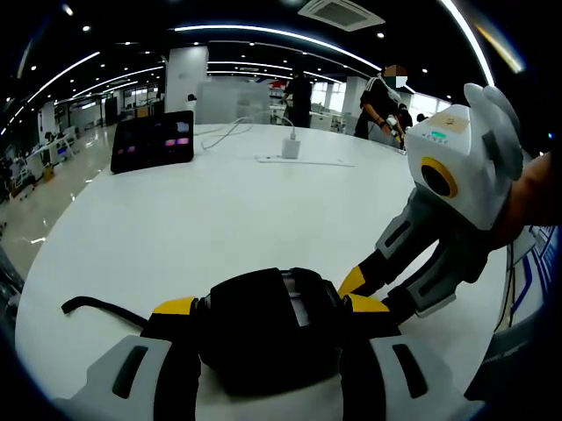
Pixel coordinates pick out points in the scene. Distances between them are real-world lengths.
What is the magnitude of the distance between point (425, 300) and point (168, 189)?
385 mm

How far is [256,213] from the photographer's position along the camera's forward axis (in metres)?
0.274

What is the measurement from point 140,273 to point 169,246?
52mm

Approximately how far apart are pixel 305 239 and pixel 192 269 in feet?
0.470

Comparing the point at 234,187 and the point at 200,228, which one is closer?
the point at 200,228

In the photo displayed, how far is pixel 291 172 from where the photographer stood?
42.1 centimetres

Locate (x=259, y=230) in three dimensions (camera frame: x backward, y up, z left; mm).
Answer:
(-245, -22, 23)

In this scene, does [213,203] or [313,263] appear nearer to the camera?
[313,263]

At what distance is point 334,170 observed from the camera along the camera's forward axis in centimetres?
47.6

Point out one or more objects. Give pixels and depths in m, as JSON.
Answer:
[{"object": "case", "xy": [268, 330], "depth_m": 0.071}]

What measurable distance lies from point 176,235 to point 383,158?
90.2 centimetres

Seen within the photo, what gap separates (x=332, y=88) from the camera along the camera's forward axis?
4.909 meters

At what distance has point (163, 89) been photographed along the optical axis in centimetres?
314.9

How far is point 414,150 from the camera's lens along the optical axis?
0.080 m

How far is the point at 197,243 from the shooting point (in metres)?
0.209

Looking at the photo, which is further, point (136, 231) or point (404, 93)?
point (404, 93)

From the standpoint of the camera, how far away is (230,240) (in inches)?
8.74

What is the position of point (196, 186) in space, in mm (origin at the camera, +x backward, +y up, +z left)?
(-318, 51, 148)
